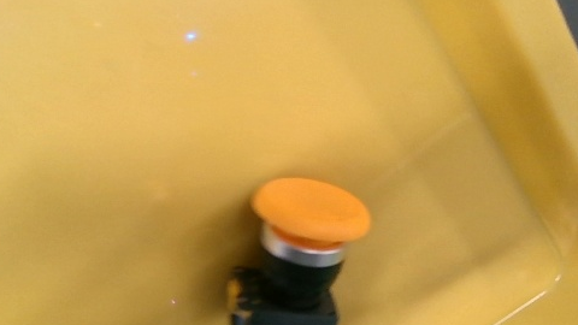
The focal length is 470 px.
One statement says the yellow tray near [111, 77] is right of the image centre; another says it is left. Which should be rejected, the first or the second?
Answer:
The first.
Is the yellow tray near [111, 77] neither right of the centre nor in the exact middle of the photo?
Answer:
Yes.
